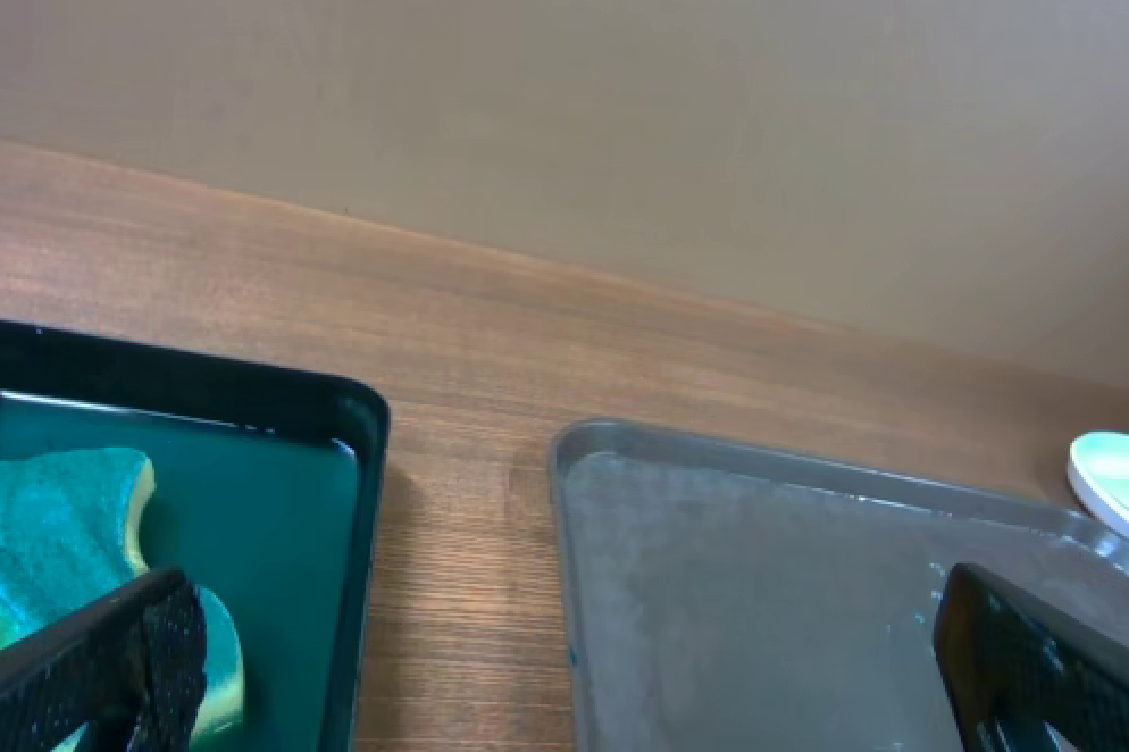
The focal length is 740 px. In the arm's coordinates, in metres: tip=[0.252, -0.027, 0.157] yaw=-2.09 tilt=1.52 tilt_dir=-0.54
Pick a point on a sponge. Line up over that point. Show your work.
Sponge: at (28, 546)
Spot straight below the gripper: below the image
Gap right in the image ≈ -0.135 m
Gap up in the image ≈ 0.100 m
Image right, in the arm's axes = (cos(yaw), sin(yaw)) = (cos(-2.09), sin(-2.09)) = (-0.496, -0.868)
Image up, in the arm's axes = (-sin(yaw), cos(yaw)) = (0.868, -0.496)
Move = gap right × image right + gap up × image up = -0.135 × (-0.496, -0.868) + 0.100 × (0.868, -0.496) = (0.154, 0.068) m
Target = tip + move = (0.252, -0.027) + (0.154, 0.068) = (0.406, 0.041) m
Length of the move = √(0.154² + 0.068²) = 0.168 m
Lined up already (within 0.02 m)? 0.168 ≥ 0.02, so no
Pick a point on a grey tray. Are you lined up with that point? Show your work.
Grey tray: at (759, 560)
Spot straight below the gripper: below the image
Gap right in the image ≈ 0.153 m
Gap up in the image ≈ 0.208 m
Image right, in the arm's axes = (cos(yaw), sin(yaw)) = (cos(-2.09), sin(-2.09)) = (-0.496, -0.868)
Image up, in the arm's axes = (-sin(yaw), cos(yaw)) = (0.868, -0.496)
Move = gap right × image right + gap up × image up = 0.153 × (-0.496, -0.868) + 0.208 × (0.868, -0.496) = (0.105, -0.236) m
Target = tip + move = (0.252, -0.027) + (0.105, -0.236) = (0.357, -0.263) m
Length of the move = √(0.105² + (-0.236)²) = 0.258 m
Lined up (within 0.02 m)? 0.258 ≥ 0.02, so no
